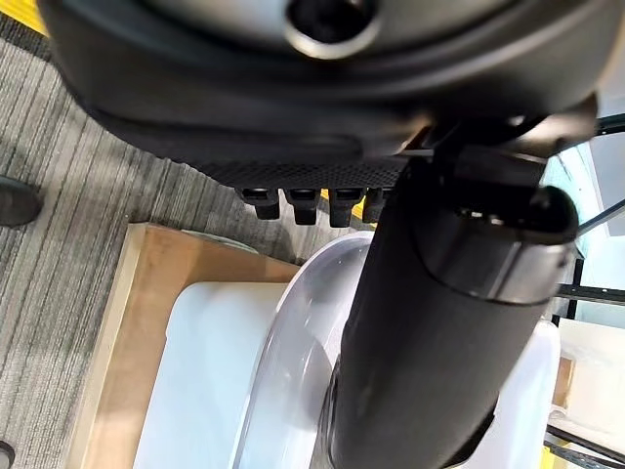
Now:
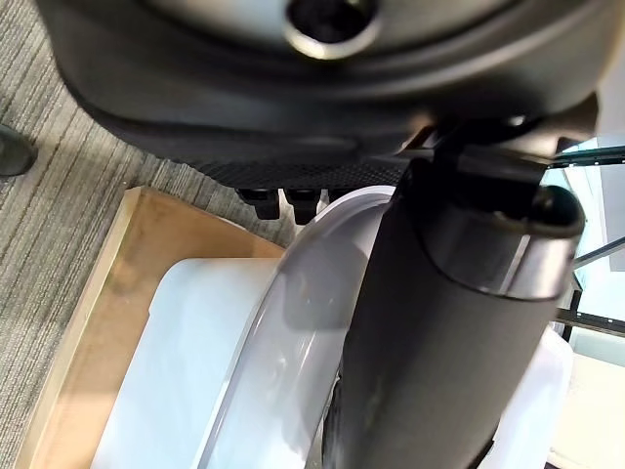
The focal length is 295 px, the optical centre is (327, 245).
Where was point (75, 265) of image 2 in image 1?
[91, 298]
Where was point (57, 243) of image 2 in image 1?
[71, 280]
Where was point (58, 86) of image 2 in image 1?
[54, 133]
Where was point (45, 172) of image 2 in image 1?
[52, 216]
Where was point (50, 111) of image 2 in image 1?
[50, 159]
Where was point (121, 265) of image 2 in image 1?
[136, 297]
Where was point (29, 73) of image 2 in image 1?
[26, 127]
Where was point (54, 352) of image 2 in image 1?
[81, 381]
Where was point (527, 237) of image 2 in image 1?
moved
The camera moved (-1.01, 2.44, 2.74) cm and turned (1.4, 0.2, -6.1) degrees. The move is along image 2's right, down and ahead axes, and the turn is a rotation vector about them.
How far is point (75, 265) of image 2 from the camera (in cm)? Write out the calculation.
In image 1: (91, 298)
Lens distortion: small
Corrected for the turn = (91, 298) rotated by (-1.4, -0.2, 6.1) degrees = (84, 280)
Parallax in y = 280 - 265 = 15 px
Pixels from centre = 280 - 245 = 35 px
Depth = (focal length * move down - pixels from centre * move ahead) / parallax = (295 * 2.44 - 35 * 2.74) / 15 = (719.8 - 95.9) / 15 = 623.9 / 15 = 41.6 cm
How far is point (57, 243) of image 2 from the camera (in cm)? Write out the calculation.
In image 1: (71, 280)
Lens distortion: small
Corrected for the turn = (71, 280) rotated by (-1.4, -0.2, 6.1) degrees = (66, 260)
Parallax in y = 260 - 243 = 17 px
Pixels from centre = 260 - 245 = 15 px
Depth = (focal length * move down - pixels from centre * move ahead) / parallax = (295 * 2.44 - 15 * 2.74) / 17 = (719.8 - 41.1) / 17 = 678.7 / 17 = 39.9 cm
